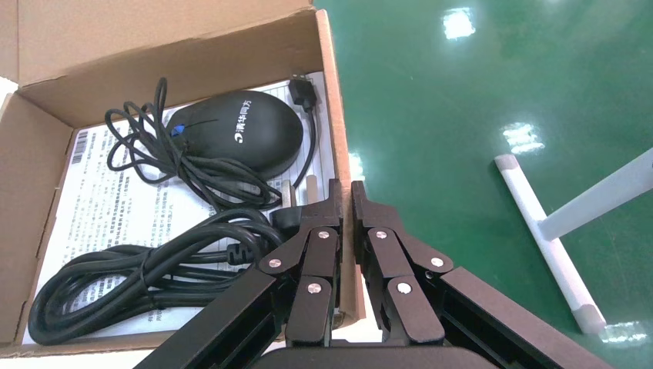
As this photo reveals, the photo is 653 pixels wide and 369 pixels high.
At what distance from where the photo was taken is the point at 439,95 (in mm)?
1117

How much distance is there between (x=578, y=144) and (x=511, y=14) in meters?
0.568

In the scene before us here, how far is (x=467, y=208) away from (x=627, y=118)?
2.082 ft

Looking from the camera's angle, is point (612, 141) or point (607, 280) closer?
point (607, 280)

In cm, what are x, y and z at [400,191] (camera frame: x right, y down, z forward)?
(21.1, 0.8, 98.5)

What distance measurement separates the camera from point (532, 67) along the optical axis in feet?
3.785

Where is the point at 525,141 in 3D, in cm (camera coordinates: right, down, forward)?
(61.5, -14.8, 104.3)

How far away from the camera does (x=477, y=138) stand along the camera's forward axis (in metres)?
1.048

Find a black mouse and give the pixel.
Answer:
[238, 134]

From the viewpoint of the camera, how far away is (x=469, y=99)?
3.629ft

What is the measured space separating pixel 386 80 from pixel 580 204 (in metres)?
0.681

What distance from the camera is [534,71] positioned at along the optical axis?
1.148 m

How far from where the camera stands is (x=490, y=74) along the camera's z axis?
3.759 feet

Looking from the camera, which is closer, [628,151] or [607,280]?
[607,280]

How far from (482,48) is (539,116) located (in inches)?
12.57

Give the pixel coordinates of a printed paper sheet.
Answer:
(99,200)

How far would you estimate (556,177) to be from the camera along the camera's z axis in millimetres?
994

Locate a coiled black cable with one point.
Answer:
(138, 277)

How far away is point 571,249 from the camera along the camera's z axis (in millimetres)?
840
